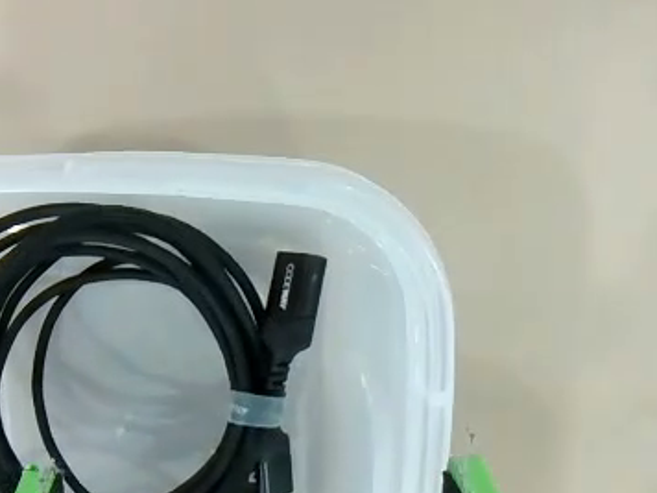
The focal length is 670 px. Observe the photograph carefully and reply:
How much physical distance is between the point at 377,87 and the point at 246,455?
144 millimetres

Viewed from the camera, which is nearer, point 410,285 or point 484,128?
point 410,285

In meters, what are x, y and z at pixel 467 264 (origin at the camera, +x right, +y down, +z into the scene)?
(0.057, 0.007, 0.269)

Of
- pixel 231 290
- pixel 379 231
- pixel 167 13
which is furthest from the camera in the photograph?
pixel 167 13

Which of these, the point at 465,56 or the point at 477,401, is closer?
the point at 465,56

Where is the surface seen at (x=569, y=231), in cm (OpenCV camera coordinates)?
(10.1, -0.7, 26.9)

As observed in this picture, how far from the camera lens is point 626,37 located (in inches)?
10.12

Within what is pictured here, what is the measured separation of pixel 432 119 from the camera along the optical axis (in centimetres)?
25.8

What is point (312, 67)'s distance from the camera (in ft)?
0.826

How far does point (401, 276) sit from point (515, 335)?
139 mm

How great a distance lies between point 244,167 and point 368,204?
0.029 metres

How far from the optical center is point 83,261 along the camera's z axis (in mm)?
242

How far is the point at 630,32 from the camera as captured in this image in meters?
0.257

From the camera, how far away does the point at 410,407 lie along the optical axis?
163 mm

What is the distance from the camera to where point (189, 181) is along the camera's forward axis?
0.467 ft

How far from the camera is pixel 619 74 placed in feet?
0.852

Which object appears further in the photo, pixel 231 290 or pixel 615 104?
pixel 615 104

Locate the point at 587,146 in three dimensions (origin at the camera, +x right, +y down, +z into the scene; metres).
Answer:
(0.108, -0.042, 0.264)

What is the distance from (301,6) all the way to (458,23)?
0.201 ft

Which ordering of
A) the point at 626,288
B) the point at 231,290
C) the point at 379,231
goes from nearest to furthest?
the point at 379,231 < the point at 231,290 < the point at 626,288

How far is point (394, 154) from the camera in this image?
259 millimetres

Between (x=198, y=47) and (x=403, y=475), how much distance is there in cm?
17.3

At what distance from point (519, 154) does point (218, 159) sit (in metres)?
0.155
